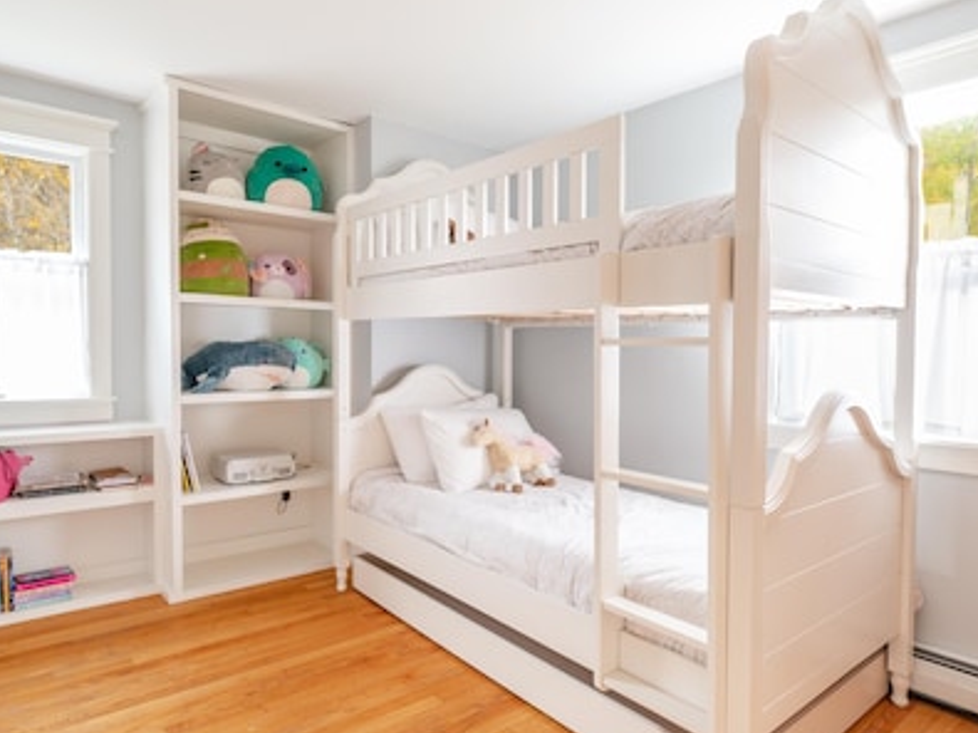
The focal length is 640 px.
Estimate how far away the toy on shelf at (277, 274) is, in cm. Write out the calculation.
Endpoints: (250, 277), (311, 277)
True span ≈ 31.0 cm
Span in the image = 311 - 250 = 61 px
Distance from the camera = focal length × true span / span in the image = 640 × 31.0 / 61 = 325.2 cm
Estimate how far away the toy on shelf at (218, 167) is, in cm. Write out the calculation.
Endpoints: (184, 170), (244, 170)
True span ≈ 29.2 cm
Span in the image = 244 - 184 = 60 px
Distance from the camera = focal length × true span / span in the image = 640 × 29.2 / 60 = 311.5 cm
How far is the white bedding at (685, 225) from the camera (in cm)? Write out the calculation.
Endpoints: (621, 236), (735, 213)
True span ≈ 29.9 cm
Span in the image = √((735 - 621)² + (236 - 213)²) = 116 px
Distance from the camera = focal length × true span / span in the image = 640 × 29.9 / 116 = 165.0 cm
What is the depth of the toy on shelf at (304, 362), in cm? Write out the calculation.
Endpoints: (299, 337), (299, 388)
True span ≈ 25.8 cm
Span in the image = 388 - 337 = 51 px
Distance from the camera = focal length × true span / span in the image = 640 × 25.8 / 51 = 323.8 cm
